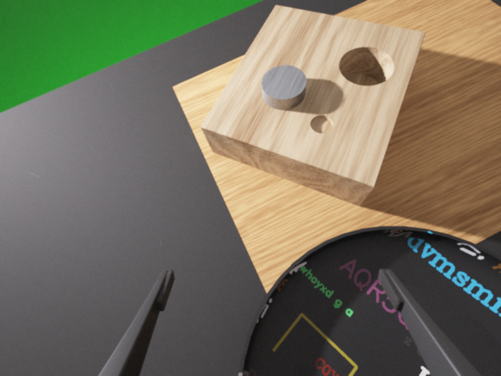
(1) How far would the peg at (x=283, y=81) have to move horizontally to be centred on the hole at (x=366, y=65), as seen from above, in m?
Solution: 0.07 m
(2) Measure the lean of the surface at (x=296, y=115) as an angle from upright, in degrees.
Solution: 90°
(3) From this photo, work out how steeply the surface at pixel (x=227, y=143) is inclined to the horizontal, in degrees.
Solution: 90°
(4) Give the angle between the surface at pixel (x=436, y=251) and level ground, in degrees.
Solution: 28°
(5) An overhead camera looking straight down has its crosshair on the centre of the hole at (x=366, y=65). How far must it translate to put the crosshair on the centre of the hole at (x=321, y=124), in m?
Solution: 0.07 m
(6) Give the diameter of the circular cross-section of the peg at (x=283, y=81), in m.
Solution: 0.03 m
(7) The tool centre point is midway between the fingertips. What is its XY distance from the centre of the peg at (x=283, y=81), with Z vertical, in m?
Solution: 0.14 m
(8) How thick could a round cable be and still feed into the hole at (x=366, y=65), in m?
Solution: 0.04 m
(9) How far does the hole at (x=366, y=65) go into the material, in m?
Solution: 0.03 m
